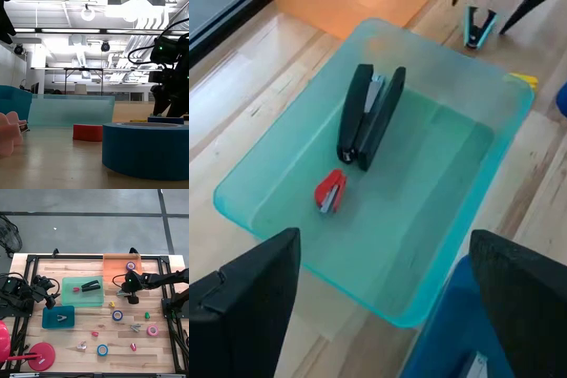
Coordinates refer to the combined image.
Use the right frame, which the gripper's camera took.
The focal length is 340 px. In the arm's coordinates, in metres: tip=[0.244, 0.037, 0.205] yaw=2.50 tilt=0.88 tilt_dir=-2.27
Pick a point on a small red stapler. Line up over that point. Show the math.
Small red stapler: pixel (331, 191)
Spot straight below the gripper: (352, 338)
Offset right in the image ~ -0.022 m
Offset up in the image ~ 0.127 m
Image right, in the arm's axes = (cos(yaw), sin(yaw)) = (cos(2.50), sin(2.50)) = (-0.801, 0.598)
Image up, in the arm's axes = (-sin(yaw), cos(yaw)) = (-0.598, -0.801)
Move = offset right * image right + offset up * image up = -0.022 * (-0.801, 0.598) + 0.127 * (-0.598, -0.801) = (-0.058, -0.115) m
Goal = tip + move = (0.244, 0.037) + (-0.058, -0.115) = (0.186, -0.078) m
Distance to move = sqrt((-0.058)**2 + (-0.115)**2) = 0.129 m
Lined up before the move (within 0.02 m)? 0.129 >= 0.02, so no
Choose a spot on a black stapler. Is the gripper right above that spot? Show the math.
Black stapler: pixel (370, 110)
Spot straight below the gripper: (352, 338)
Offset right in the image ~ 0.015 m
Offset up in the image ~ 0.215 m
Image right, in the arm's axes = (cos(yaw), sin(yaw)) = (cos(2.50), sin(2.50)) = (-0.801, 0.598)
Image up, in the arm's axes = (-sin(yaw), cos(yaw)) = (-0.598, -0.801)
Move = offset right * image right + offset up * image up = 0.015 * (-0.801, 0.598) + 0.215 * (-0.598, -0.801) = (-0.141, -0.163) m
Goal = tip + move = (0.244, 0.037) + (-0.141, -0.163) = (0.103, -0.126) m
Distance to move = sqrt((-0.141)**2 + (-0.163)**2) = 0.216 m
Lined up (within 0.02 m)? 0.216 >= 0.02, so no
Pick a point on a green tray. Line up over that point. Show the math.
Green tray: pixel (270, 210)
Spot straight below the gripper: (352, 338)
Offset right in the image ~ -0.081 m
Offset up in the image ~ 0.115 m
Image right, in the arm's axes = (cos(yaw), sin(yaw)) = (cos(2.50), sin(2.50)) = (-0.801, 0.598)
Image up, in the arm's axes = (-sin(yaw), cos(yaw)) = (-0.598, -0.801)
Move = offset right * image right + offset up * image up = -0.081 * (-0.801, 0.598) + 0.115 * (-0.598, -0.801) = (-0.004, -0.141) m
Goal = tip + move = (0.244, 0.037) + (-0.004, -0.141) = (0.240, -0.104) m
Distance to move = sqrt((-0.004)**2 + (-0.141)**2) = 0.141 m
Lined up before the move (within 0.02 m)? 0.141 >= 0.02, so no
